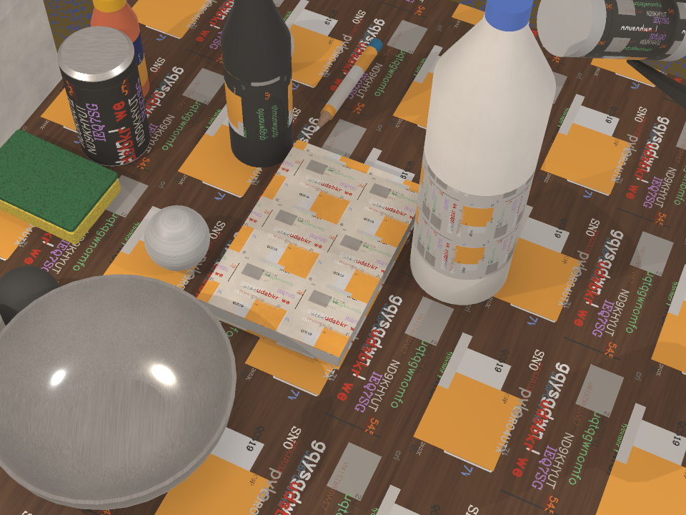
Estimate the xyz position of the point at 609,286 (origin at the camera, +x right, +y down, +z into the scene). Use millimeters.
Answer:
(235, 25, 967)

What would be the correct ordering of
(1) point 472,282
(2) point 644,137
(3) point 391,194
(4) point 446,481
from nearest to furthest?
(4) point 446,481
(1) point 472,282
(3) point 391,194
(2) point 644,137

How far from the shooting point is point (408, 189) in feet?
3.267

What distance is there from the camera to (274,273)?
0.942m

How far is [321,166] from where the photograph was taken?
1.009 m

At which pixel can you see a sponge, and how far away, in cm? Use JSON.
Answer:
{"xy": [53, 187], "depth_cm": 98.4}

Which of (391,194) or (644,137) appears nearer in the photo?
(391,194)

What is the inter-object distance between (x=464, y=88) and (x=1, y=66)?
0.913 meters

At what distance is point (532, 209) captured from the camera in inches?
39.88

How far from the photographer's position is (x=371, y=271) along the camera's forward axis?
94.5 centimetres

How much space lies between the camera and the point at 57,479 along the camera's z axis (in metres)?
0.835

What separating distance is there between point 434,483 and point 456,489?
1.8 cm

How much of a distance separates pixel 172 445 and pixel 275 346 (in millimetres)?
122

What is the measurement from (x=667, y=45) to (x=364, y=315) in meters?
0.336

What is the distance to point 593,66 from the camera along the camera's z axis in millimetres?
1117

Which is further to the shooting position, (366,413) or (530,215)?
(530,215)

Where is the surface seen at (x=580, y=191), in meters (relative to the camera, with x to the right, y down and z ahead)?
(0.222, -0.062, 1.027)

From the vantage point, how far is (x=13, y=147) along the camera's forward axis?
3.310ft

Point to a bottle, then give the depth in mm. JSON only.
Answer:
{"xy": [480, 155], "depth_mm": 788}
